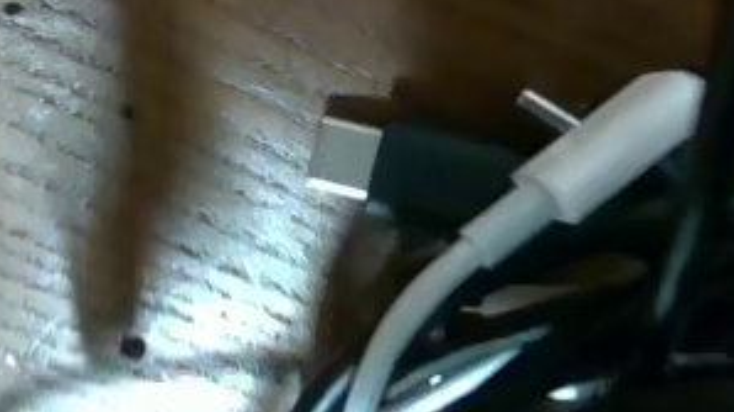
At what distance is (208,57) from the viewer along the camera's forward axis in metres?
0.09

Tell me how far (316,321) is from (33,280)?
0.04 metres

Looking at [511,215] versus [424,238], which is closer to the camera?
[511,215]

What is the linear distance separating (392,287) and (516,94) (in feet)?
0.09

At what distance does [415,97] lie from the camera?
0.296 feet

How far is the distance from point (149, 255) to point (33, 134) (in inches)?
0.79

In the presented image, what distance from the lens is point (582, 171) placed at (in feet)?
0.25

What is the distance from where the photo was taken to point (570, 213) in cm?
7.6

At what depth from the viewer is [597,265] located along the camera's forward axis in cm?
9.5

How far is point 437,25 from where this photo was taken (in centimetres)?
8.7

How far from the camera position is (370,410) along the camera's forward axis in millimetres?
82

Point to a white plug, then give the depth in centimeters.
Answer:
[614,136], 7.6 centimeters

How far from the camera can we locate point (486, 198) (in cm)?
9.3

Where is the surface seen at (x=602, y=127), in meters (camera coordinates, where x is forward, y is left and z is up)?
(0.077, -0.022, 0.008)

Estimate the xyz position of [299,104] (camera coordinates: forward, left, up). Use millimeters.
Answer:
(90, 8, 11)

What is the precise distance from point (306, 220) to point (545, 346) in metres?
0.03

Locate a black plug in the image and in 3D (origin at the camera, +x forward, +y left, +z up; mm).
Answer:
(383, 166), at (92, -2, 5)
